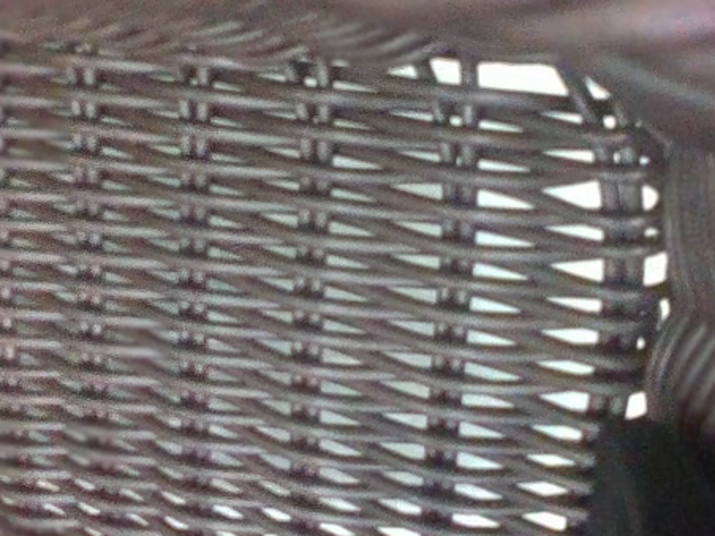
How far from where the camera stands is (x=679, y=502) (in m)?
0.10

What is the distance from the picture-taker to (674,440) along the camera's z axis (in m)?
0.12

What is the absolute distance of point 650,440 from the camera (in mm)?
119

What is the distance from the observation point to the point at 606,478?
0.12 m

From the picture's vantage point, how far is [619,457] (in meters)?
0.12

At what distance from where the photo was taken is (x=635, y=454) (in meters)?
0.11
